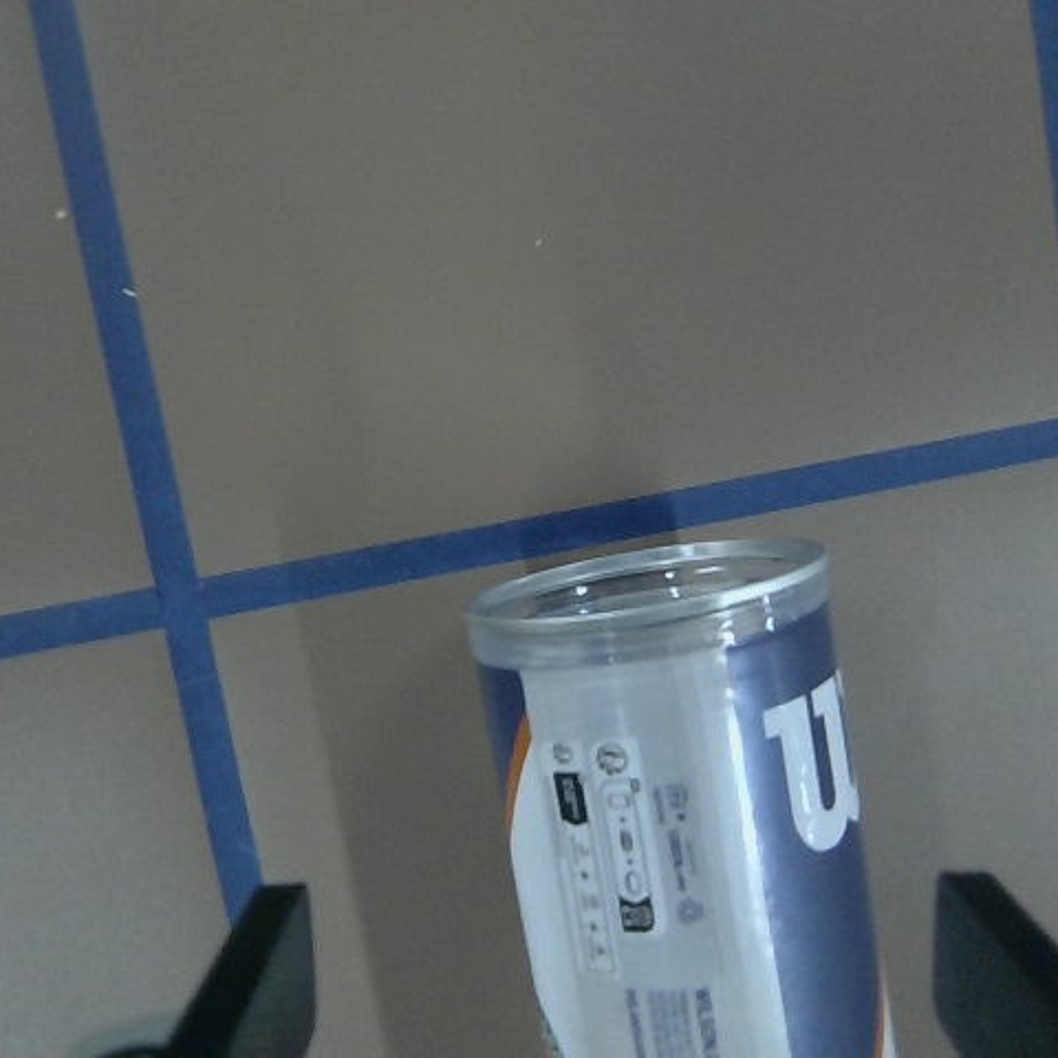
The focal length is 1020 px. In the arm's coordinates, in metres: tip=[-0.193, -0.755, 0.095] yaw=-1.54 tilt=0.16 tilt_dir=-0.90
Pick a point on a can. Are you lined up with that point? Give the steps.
Can: at (664, 688)
Where the gripper would land: (585, 843)
Offset right in the image ≈ 0.013 m
Offset up in the image ≈ 0.030 m
Image right, in the arm's axes = (cos(yaw), sin(yaw)) = (cos(-1.54), sin(-1.54)) = (0.031, -1.000)
Image up, in the arm's axes = (-sin(yaw), cos(yaw)) = (1.000, 0.031)
Move = offset right × image right + offset up × image up = 0.013 × (0.031, -1.000) + 0.030 × (1.000, 0.031) = (0.030, -0.012) m
New position = tip + move = (-0.193, -0.755) + (0.030, -0.012) = (-0.163, -0.767) m
Length of the move = √(0.030² + (-0.012)²) = 0.032 m
Lined up (within 0.02 m)? 0.032 ≥ 0.02, so no
